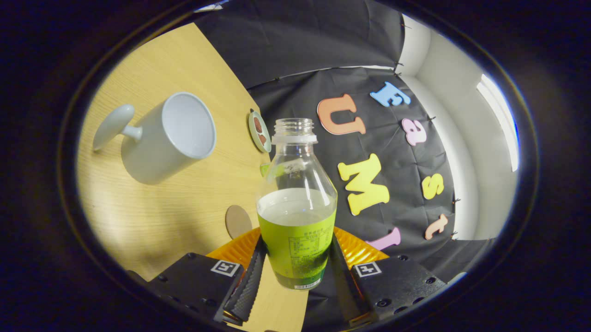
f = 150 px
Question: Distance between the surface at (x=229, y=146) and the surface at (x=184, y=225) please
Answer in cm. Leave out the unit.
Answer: 31.0

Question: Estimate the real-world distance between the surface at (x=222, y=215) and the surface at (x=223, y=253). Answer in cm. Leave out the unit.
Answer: 21.3

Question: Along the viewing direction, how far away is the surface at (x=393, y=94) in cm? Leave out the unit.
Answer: 85.4

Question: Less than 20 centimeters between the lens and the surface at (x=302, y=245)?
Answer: yes

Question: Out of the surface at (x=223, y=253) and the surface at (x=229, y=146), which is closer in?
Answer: surface at (x=223, y=253)

